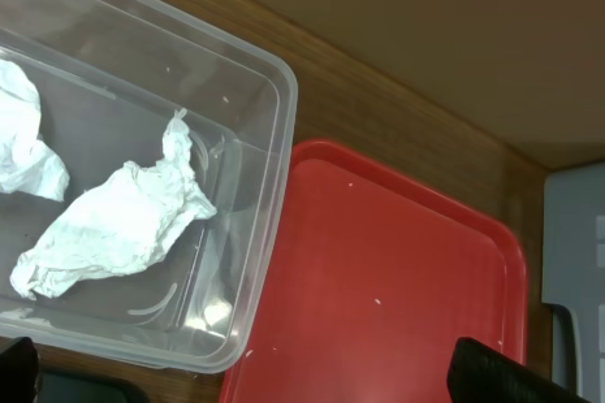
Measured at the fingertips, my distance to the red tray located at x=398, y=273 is 32.4 centimeters.
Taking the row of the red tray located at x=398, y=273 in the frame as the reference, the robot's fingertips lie below it.
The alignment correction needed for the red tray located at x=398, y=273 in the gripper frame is 13.9 centimeters right and 15.0 centimeters down.
